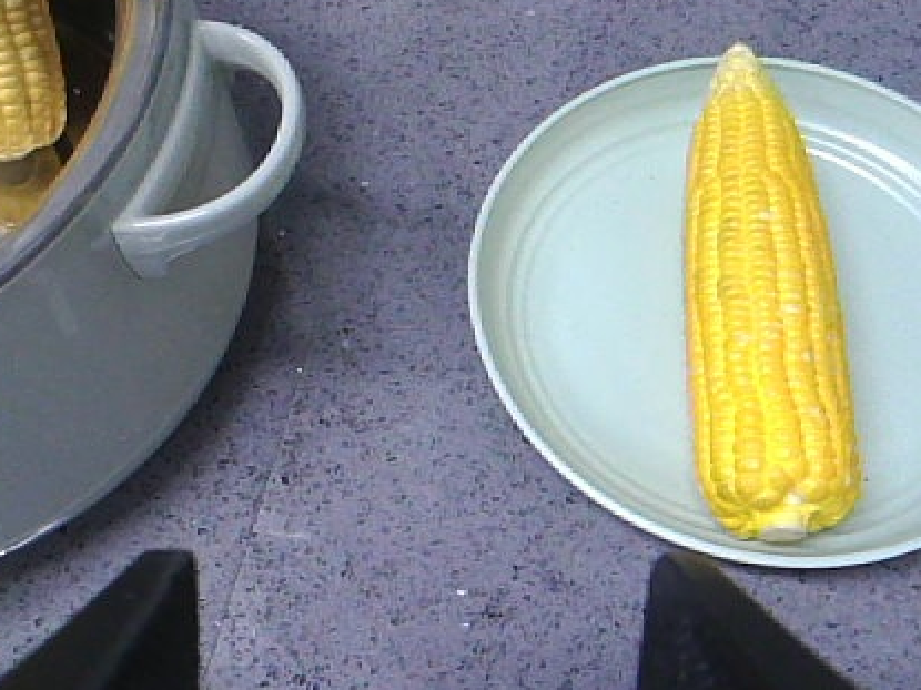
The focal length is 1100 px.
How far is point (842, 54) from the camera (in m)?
0.457
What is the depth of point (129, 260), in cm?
28.4
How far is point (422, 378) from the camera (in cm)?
39.2
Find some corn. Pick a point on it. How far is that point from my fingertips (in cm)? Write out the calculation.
Where the fingertips would meet: pixel (434, 630), depth ≈ 12.0 cm
Corn: pixel (775, 442), depth ≈ 32.0 cm
Ahead = object depth - fingertip depth = 32.0 - 12.0 = 20.0 cm
Right of the fingertips ≈ 9.9 cm
Down from the fingertips ≈ -0.5 cm
Straight-line distance = sqrt(ahead^2 + right^2 + down^2) = sqrt(20.0^2 + 9.9^2 + (-0.5)^2) = 22.3 cm
